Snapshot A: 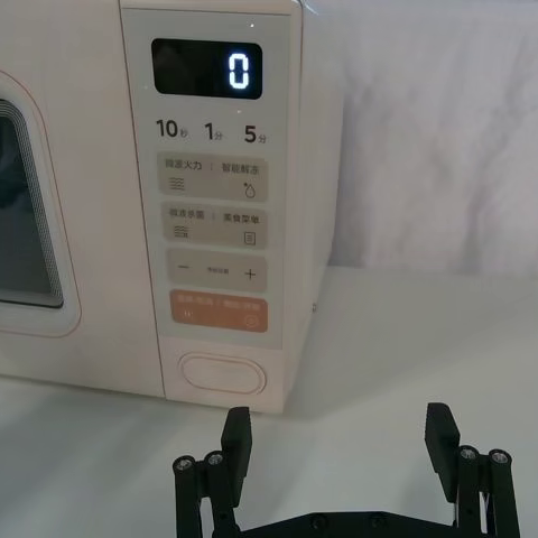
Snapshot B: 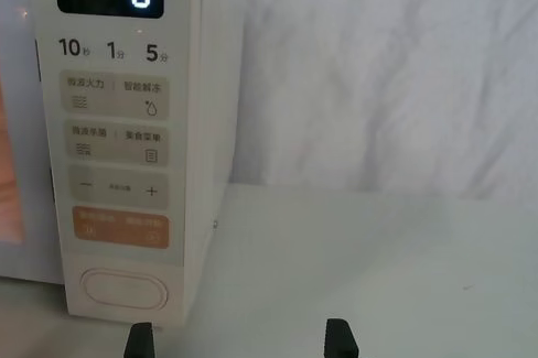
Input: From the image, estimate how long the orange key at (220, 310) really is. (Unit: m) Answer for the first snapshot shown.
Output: My estimate is 0.059 m.
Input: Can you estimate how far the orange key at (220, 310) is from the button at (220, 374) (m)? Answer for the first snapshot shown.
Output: Straight line: 0.047 m.
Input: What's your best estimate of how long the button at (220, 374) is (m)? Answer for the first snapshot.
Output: Best guess, 0.056 m.
